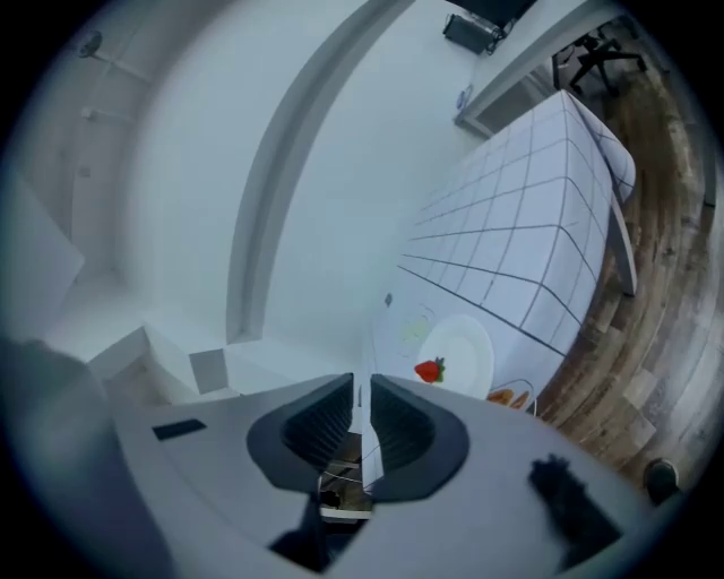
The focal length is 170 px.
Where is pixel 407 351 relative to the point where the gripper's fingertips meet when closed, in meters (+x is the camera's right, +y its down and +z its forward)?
(0.103, 0.077, 0.248)

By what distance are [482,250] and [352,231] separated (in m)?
0.587

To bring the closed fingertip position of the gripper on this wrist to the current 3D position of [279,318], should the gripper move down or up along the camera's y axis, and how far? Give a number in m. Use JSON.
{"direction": "down", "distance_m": 0.094}

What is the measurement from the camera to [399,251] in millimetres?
750

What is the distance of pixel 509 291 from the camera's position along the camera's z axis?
160mm

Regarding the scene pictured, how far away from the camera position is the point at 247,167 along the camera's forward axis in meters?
0.515

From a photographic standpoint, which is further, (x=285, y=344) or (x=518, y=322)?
(x=285, y=344)

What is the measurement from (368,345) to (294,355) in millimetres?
542

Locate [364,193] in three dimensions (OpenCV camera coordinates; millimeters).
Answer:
(4, -421, 676)

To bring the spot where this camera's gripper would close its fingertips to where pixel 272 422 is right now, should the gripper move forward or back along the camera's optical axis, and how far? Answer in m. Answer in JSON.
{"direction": "back", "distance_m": 0.055}

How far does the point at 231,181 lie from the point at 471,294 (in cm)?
90.1

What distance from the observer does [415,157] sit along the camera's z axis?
62.0cm

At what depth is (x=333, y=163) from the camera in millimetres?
636

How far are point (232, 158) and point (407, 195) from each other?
2.541ft

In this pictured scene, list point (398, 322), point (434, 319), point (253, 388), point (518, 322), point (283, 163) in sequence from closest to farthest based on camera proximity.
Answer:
point (518, 322)
point (434, 319)
point (398, 322)
point (283, 163)
point (253, 388)

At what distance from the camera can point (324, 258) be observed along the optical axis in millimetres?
768

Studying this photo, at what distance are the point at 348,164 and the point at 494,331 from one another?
791 millimetres

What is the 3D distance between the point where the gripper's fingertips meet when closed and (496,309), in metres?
0.180

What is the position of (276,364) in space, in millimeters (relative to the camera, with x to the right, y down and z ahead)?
(-490, 412, 856)

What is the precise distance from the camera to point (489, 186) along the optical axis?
23.8cm

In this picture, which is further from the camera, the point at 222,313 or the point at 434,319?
the point at 222,313

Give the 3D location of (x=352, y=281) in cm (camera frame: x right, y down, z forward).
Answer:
(-5.4, -4.9, 79.8)

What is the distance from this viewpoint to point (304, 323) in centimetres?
87.7

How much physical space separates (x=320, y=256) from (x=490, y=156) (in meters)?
0.700

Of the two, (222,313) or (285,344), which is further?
(285,344)

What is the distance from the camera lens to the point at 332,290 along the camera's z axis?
813 mm

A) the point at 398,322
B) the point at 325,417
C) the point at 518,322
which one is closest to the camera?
the point at 325,417
